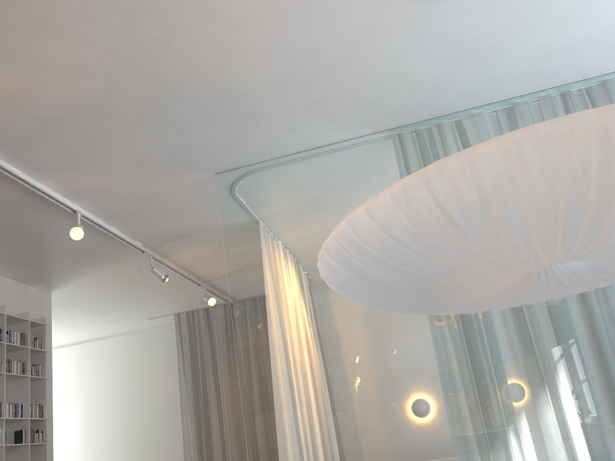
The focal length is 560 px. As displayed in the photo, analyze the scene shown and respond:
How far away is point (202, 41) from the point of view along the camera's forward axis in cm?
249

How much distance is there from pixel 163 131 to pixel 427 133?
151 centimetres

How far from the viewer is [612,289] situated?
112 inches

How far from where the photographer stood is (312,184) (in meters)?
3.41

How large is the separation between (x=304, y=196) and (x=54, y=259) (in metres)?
2.33

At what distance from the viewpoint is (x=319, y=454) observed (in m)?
2.88

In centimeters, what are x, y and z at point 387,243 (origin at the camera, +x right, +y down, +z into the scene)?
(21, 3, 150)

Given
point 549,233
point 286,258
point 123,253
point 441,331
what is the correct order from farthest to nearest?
point 123,253, point 286,258, point 441,331, point 549,233

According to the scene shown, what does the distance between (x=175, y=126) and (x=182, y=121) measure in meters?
0.06

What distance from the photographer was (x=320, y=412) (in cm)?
295

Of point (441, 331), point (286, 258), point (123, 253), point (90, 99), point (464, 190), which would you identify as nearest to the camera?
point (464, 190)

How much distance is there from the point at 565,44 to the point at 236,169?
195cm

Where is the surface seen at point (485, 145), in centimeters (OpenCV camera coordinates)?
(40, -19, 126)

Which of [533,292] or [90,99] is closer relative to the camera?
[533,292]

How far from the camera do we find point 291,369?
306 cm

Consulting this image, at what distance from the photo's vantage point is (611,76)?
3.21m

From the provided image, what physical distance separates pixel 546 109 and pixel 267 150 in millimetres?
1622

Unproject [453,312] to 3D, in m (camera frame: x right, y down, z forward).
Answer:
(0.55, 0.31, 2.09)

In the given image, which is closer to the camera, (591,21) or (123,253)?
(591,21)

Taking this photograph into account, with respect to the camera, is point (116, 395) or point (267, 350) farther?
point (116, 395)

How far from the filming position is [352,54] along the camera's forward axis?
107 inches

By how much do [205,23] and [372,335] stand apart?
5.74ft

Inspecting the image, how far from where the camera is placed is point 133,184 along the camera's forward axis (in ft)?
11.7
